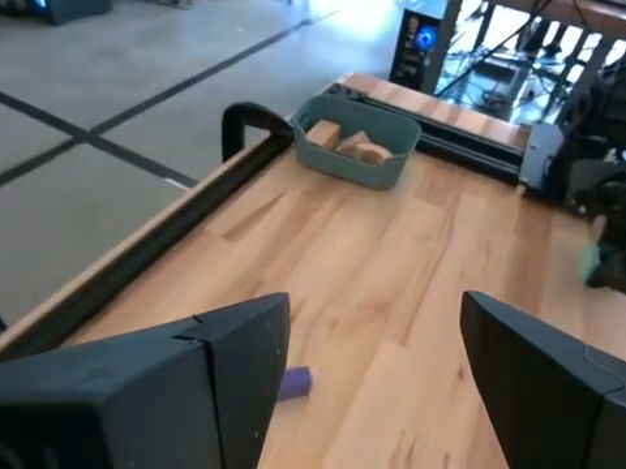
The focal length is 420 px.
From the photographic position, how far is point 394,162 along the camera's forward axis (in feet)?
1.67

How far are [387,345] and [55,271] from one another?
1.42 metres

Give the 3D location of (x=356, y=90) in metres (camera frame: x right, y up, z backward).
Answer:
(0.072, 0.236, -0.692)

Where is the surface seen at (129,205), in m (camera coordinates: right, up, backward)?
(-0.727, 0.117, -1.721)

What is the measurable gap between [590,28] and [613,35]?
3.33 inches

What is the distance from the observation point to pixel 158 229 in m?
0.43

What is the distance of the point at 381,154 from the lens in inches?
21.05

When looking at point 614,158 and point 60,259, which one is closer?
point 614,158

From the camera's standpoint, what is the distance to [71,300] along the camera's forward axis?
36.7 cm

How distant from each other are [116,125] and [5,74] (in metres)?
0.81

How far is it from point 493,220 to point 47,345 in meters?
0.48

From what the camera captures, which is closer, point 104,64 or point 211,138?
point 211,138

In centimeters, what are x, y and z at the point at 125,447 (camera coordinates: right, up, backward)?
(-1.8, -2.0, -4.1)

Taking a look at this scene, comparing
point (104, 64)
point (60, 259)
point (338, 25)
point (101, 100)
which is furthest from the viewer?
point (338, 25)

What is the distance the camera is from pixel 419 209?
1.702 ft

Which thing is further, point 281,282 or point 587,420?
point 281,282

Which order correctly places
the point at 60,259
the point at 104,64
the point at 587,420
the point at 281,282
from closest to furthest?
the point at 587,420 → the point at 281,282 → the point at 60,259 → the point at 104,64

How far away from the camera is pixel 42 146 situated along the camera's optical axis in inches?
76.77

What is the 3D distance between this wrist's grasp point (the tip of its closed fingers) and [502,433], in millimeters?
39

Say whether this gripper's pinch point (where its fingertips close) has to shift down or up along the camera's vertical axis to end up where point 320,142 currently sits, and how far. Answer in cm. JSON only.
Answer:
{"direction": "up", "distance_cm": 13.9}

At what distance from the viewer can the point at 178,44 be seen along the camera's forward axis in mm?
2918

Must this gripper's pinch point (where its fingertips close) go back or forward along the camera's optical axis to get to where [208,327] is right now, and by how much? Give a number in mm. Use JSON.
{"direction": "back", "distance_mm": 34}

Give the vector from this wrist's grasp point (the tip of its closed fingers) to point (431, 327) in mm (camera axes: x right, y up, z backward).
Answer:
(95, -68, -285)

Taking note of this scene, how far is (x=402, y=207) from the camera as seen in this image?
51.8cm

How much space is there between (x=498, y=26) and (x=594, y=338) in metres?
3.02

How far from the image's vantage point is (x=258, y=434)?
0.267ft

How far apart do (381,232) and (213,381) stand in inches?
16.92
